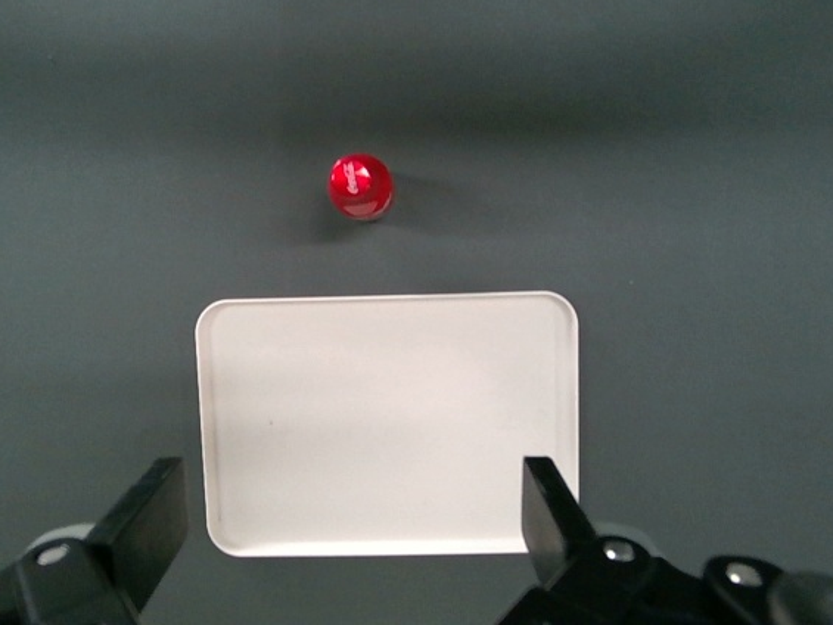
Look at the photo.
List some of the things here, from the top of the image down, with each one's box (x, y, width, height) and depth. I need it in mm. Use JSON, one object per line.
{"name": "red ball", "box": [329, 153, 65, 68], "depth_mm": 412}
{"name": "white rectangular tray", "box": [196, 292, 382, 264], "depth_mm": 568}

